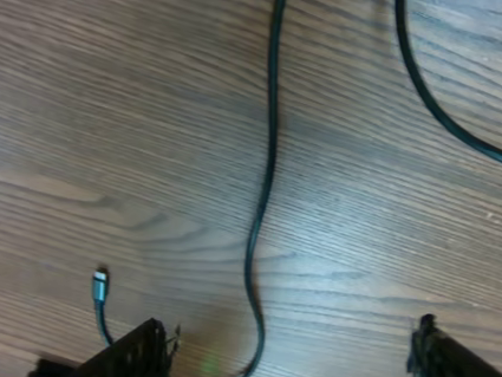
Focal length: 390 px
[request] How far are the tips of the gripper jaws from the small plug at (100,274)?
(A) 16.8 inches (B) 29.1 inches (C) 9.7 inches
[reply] C
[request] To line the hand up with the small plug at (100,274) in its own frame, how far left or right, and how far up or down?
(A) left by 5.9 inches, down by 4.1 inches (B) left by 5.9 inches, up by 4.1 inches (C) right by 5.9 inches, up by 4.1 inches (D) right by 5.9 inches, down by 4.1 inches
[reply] A
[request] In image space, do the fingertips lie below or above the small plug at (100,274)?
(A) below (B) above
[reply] A
